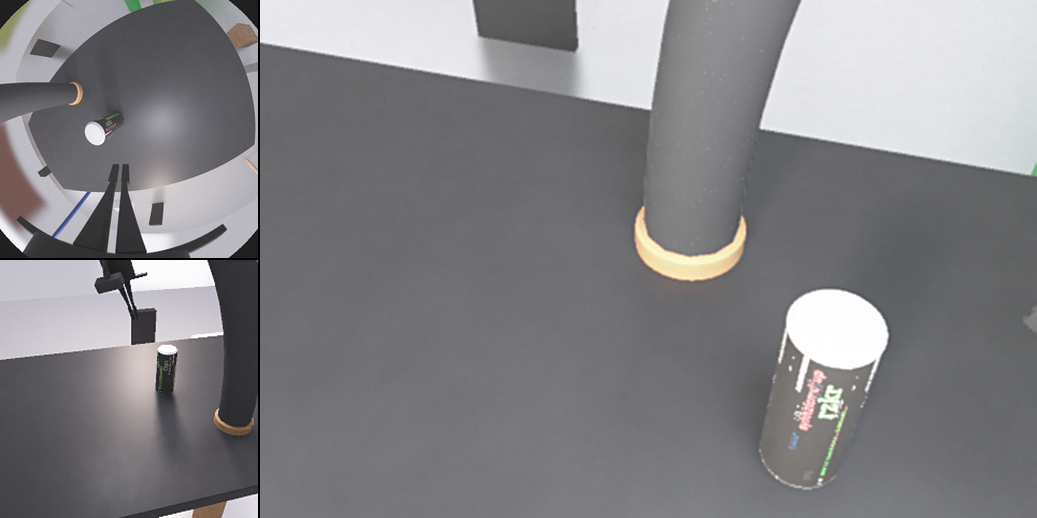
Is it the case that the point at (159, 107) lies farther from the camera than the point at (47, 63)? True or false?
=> false
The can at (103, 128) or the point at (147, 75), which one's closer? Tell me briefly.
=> The can at (103, 128).
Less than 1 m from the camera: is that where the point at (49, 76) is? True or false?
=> false
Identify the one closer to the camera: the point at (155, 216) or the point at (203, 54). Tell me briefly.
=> It's the point at (203, 54).
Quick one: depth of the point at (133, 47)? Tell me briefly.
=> Roughly 0.240 m.
